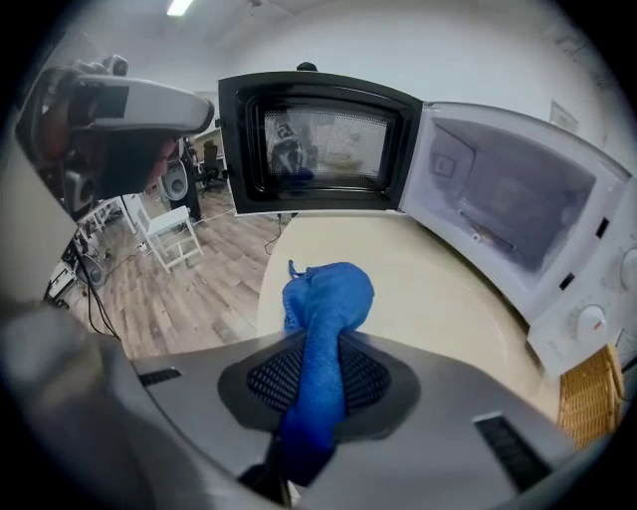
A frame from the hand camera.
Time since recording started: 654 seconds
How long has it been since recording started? It has been 654 seconds since recording started.
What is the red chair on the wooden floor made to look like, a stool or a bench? The chair is white, not red.
How far away from the viewer does the cloth located at (328,294) sit in centimeters? No need to be exact. Format: JSON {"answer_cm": 11}
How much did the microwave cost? Can't tell from the photo.
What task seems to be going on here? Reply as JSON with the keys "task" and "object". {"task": "handling a cloth in front of an open microwave, perhaps to wipe it", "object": "blue cloth"}
